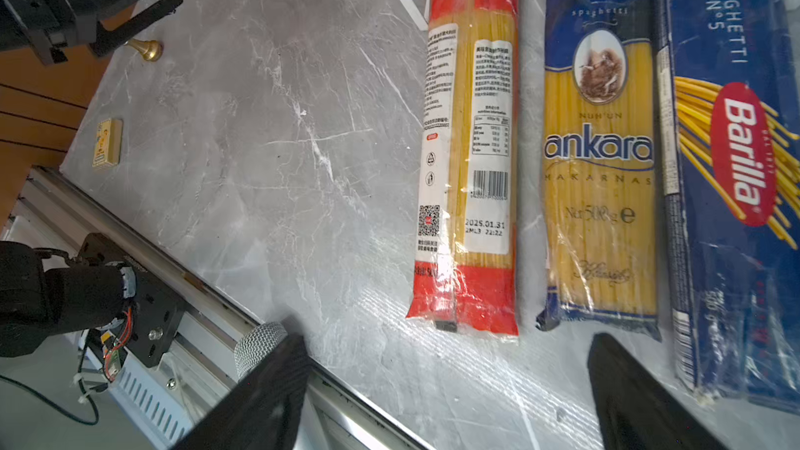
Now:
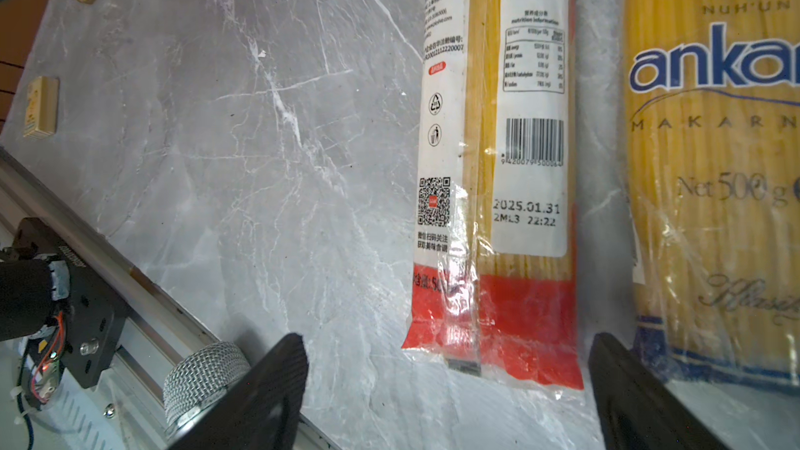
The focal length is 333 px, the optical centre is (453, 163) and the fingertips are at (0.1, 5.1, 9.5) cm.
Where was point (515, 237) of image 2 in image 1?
[478, 242]
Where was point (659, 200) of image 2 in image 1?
[556, 220]
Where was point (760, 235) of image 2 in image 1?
[604, 239]
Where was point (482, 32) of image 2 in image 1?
[460, 116]
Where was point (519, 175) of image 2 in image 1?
[481, 205]
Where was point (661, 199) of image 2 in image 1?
[557, 219]
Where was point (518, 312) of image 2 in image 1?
[479, 288]
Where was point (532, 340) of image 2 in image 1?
[488, 305]
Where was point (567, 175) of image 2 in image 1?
[509, 205]
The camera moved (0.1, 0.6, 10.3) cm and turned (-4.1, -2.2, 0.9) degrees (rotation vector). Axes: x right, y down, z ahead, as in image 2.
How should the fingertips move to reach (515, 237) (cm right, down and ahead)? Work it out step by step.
In image 1: (478, 242)
Lens distortion: small
Without the rotation = (478, 242) rotated by (4.1, 2.2, -0.9) degrees = (492, 217)
Disparity in x = 492 - 515 = -23 px
Pixels from centre = 492 - 453 = 39 px
Depth = (focal length * move right - pixels from centre * move ahead) / disparity = (333 * 0.1 - 39 * 10.3) / (-23) = (33.3 - 401.7) / (-23) = -368.4 / (-23) = 16.0 cm
Right of the camera: about 3.0 cm
Down from the camera: about 3.3 cm
From the fingertips = (right, down, depth) - fingertips = (3.0, 3.3, 16.0) - (0.1, 5.1, 9.5) = (2.9, -1.8, 6.5) cm
Would the fingertips close on that exact spot? no
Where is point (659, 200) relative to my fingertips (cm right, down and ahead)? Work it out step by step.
In image 1: (556, 220)
Lens distortion: small
Without the rotation = (556, 220) rotated by (4.1, 2.2, -0.9) degrees = (570, 195)
Disparity in x = 570 - 659 = -89 px
Pixels from centre = 570 - 453 = 117 px
Depth = (focal length * move right - pixels from centre * move ahead) / disparity = (333 * 0.1 - 117 * 10.3) / (-89) = (33.3 - 1205.1) / (-89) = -1171.8 / (-89) = 13.2 cm
Right of the camera = (x - centre x) * depth / focal length = (659 - 453) * 13.2 / 333 = 8.2 cm
Down from the camera = (y - centre y) * depth / focal length = (200 - 163) * 13.2 / 333 = 1.5 cm
From the fingertips = (right, down, depth) - fingertips = (8.2, 1.5, 13.2) - (0.1, 5.1, 9.5) = (8.1, -3.6, 3.7) cm
Would the fingertips close on that exact spot? no
